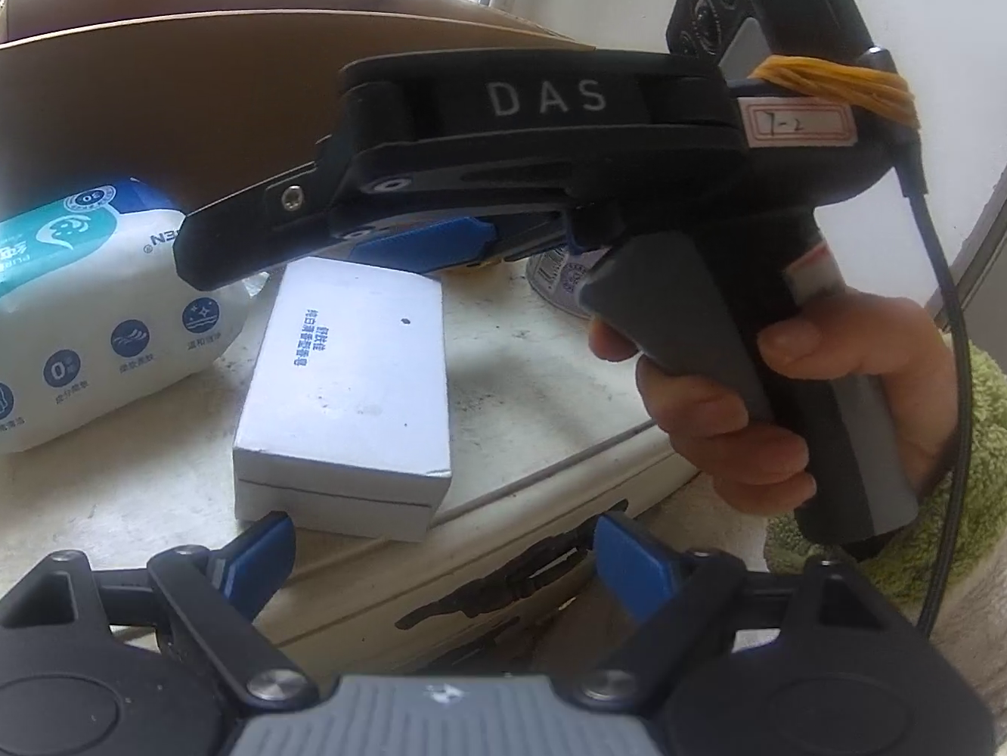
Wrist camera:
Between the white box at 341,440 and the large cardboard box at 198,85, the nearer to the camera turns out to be the white box.
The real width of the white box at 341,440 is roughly 0.062 metres.
